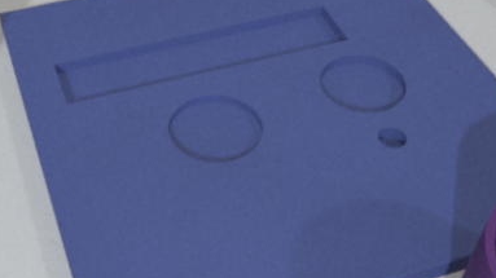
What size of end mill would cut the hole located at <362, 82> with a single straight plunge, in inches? 1.3
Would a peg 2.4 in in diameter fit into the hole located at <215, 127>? No
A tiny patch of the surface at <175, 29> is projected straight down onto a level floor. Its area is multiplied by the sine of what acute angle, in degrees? 90
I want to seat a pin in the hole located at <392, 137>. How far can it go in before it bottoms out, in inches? 0.2
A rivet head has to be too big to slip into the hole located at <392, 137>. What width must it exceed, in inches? 0.4
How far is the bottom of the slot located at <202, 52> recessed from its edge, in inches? 0.2
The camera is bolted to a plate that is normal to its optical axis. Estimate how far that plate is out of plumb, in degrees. 46
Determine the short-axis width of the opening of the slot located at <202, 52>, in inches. 0.9
